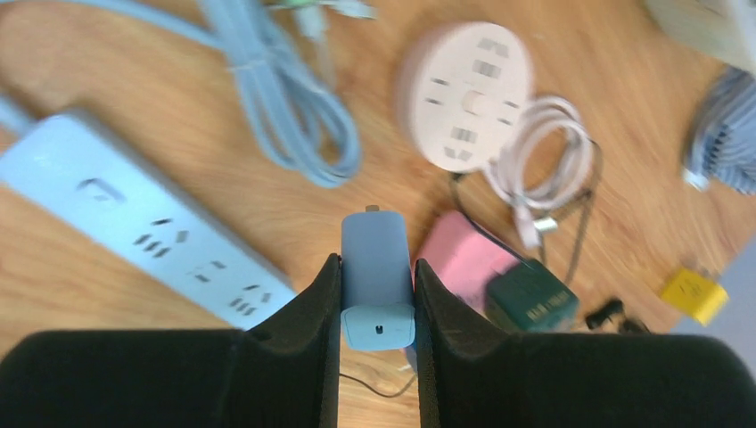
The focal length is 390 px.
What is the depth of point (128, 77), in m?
0.20
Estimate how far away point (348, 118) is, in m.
0.24
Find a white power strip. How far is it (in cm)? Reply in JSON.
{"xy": [71, 167], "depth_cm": 18.1}
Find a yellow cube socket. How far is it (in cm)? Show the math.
Pixel: (691, 293)
Endpoints: (684, 312), (706, 277)
Span in the image = √((706 − 684)² + (312 − 277)²) = 41 px
Physical span ≈ 6.1 cm
Distance = focal length × physical span ÷ span in the image = 390 × 6.1 ÷ 41 = 58.0 cm
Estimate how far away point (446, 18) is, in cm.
26.1
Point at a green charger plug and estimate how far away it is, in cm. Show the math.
Pixel: (531, 302)
Endpoints: (486, 297), (574, 294)
Span in the image = √((574 − 486)² + (297 − 294)²) = 88 px
Physical span ≈ 7.1 cm
Distance = focal length × physical span ÷ span in the image = 390 × 7.1 ÷ 88 = 31.5 cm
